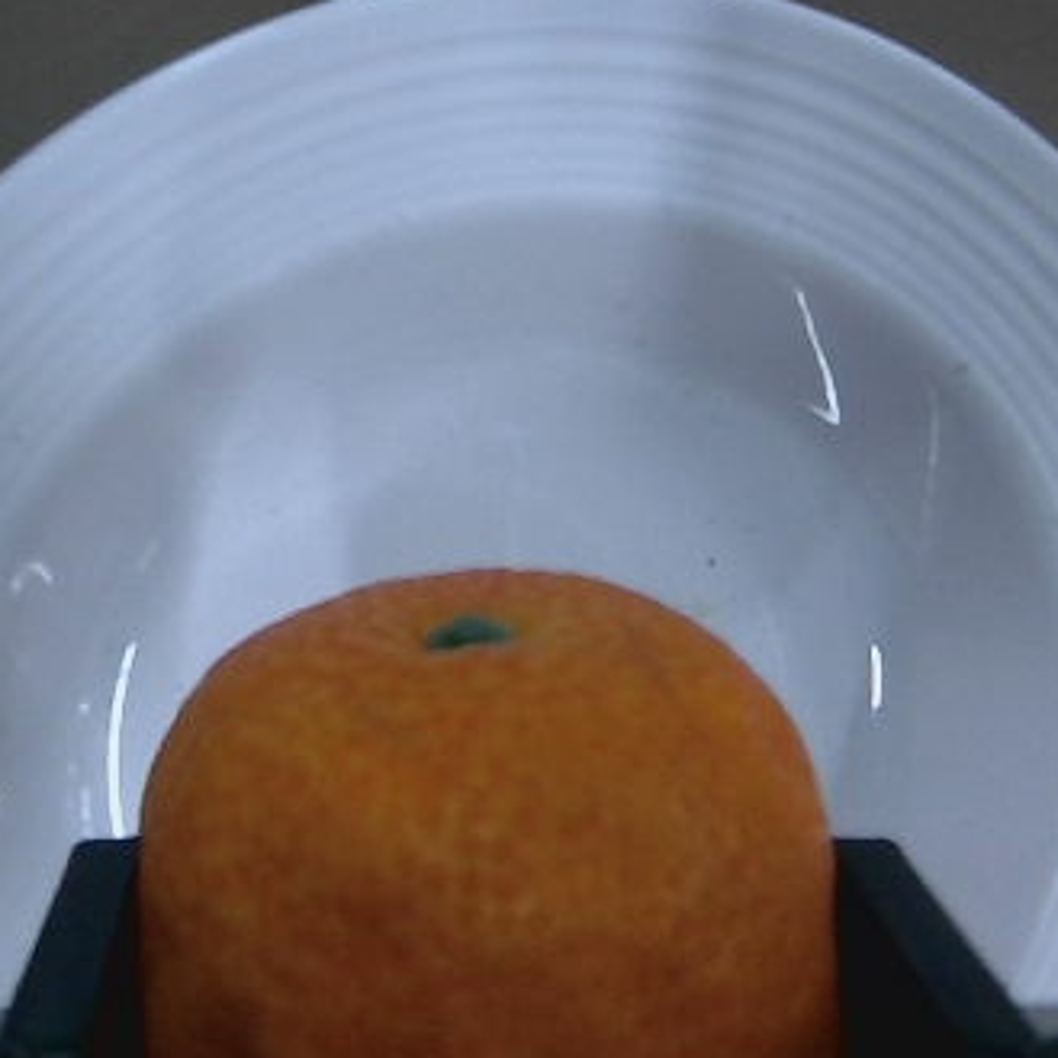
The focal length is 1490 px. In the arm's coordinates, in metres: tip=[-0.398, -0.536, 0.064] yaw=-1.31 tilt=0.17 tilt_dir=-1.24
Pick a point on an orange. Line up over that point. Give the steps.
Orange: at (490, 866)
Spot straight below the gripper: (474, 910)
Gap right in the image ≈ -0.006 m
Gap up in the image ≈ 0.018 m
Image right, in the arm's axes = (cos(yaw), sin(yaw)) = (cos(-1.31), sin(-1.31)) = (0.258, -0.966)
Image up, in the arm's axes = (-sin(yaw), cos(yaw)) = (0.966, 0.258)
Move = gap right × image right + gap up × image up = -0.006 × (0.258, -0.966) + 0.018 × (0.966, 0.258) = (0.016, 0.010) m
Goal = tip + move = (-0.398, -0.536) + (0.016, 0.010) = (-0.382, -0.526) m
Length of the move = √(0.016² + 0.010²) = 0.019 m
Already lined up (within 0.02 m)? 0.019 < 0.02, so yes
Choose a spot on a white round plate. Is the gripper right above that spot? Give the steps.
White round plate: at (647, 281)
Spot straight below the gripper: (474, 910)
Gap right in the image ≈ 0.037 m
Gap up in the image ≈ 0.065 m
Image right, in the arm's axes = (cos(yaw), sin(yaw)) = (cos(-1.31), sin(-1.31)) = (0.258, -0.966)
Image up, in the arm's axes = (-sin(yaw), cos(yaw)) = (0.966, 0.258)
Move = gap right × image right + gap up × image up = 0.037 × (0.258, -0.966) + 0.065 × (0.966, 0.258) = (0.072, -0.019) m
Goal = tip + move = (-0.398, -0.536) + (0.072, -0.019) = (-0.326, -0.555) m
Length of the move = √(0.072² + (-0.019)²) = 0.074 m
Lined up (within 0.02 m)? 0.074 ≥ 0.02, so no
